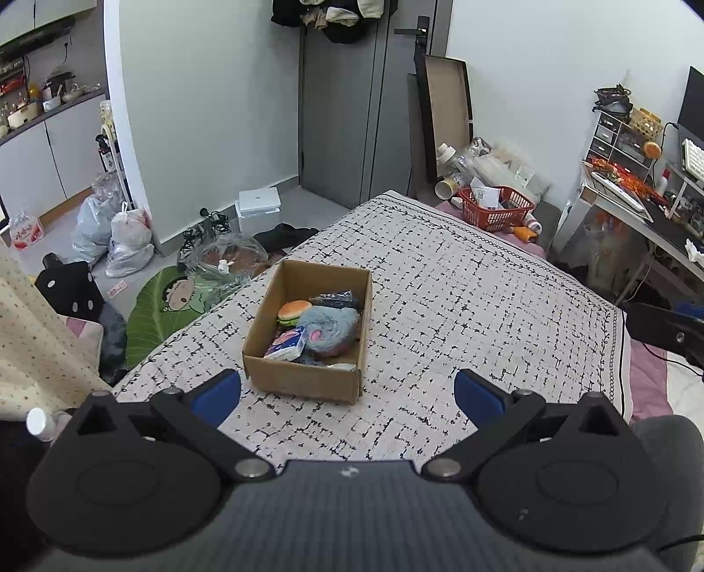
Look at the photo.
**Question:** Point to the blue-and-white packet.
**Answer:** <288, 344>

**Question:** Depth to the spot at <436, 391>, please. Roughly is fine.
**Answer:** 0.46 metres

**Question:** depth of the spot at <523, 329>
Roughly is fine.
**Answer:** 0.56 metres

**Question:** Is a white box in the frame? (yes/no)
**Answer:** yes

